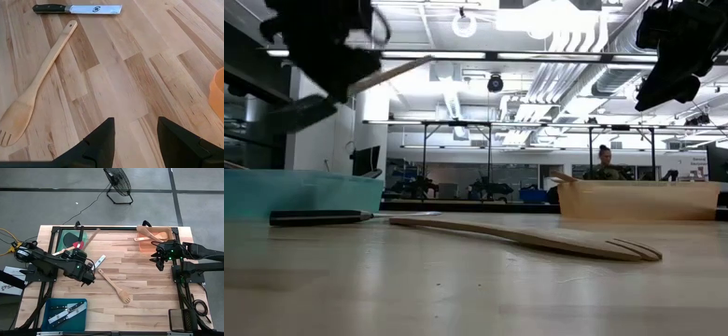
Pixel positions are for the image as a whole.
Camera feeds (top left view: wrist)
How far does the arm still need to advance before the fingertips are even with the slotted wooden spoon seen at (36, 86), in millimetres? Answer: 235 millimetres more.
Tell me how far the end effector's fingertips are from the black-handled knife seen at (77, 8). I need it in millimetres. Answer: 399 millimetres in a straight line.
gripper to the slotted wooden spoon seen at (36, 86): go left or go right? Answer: Left for the slotted wooden spoon seen at (36, 86).
